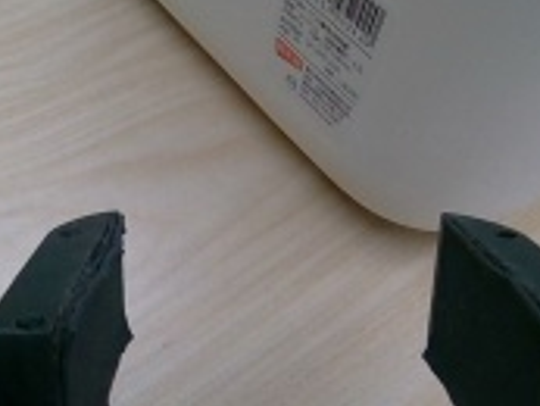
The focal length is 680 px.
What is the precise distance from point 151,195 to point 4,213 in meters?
0.037

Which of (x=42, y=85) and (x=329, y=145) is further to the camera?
(x=42, y=85)

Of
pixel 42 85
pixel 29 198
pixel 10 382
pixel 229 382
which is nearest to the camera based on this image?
pixel 10 382

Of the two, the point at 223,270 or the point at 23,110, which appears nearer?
the point at 223,270

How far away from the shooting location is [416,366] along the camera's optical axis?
0.159m

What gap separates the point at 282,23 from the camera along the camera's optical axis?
0.512 feet

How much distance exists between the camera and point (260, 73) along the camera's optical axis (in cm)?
17.5

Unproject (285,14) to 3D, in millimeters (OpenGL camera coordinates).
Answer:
(3, 42, -154)

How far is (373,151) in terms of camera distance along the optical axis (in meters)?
0.155

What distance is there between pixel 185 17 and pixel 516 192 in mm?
102

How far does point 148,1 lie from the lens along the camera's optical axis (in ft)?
0.727

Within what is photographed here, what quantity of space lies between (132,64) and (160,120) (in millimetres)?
24

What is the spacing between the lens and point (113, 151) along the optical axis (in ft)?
0.601

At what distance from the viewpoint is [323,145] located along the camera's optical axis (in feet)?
0.549

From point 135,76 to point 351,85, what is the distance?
0.078m

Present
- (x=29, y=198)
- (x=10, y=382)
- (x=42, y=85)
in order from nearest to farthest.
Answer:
1. (x=10, y=382)
2. (x=29, y=198)
3. (x=42, y=85)

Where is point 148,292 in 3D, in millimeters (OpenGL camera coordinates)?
(-29, -21, -159)

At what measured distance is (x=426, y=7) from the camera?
12.6cm

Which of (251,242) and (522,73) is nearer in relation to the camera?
(522,73)

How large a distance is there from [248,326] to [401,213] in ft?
0.151

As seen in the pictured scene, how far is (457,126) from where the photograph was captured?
0.460ft

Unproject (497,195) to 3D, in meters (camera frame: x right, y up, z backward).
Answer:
(0.052, 0.002, -0.160)

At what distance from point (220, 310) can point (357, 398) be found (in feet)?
0.122
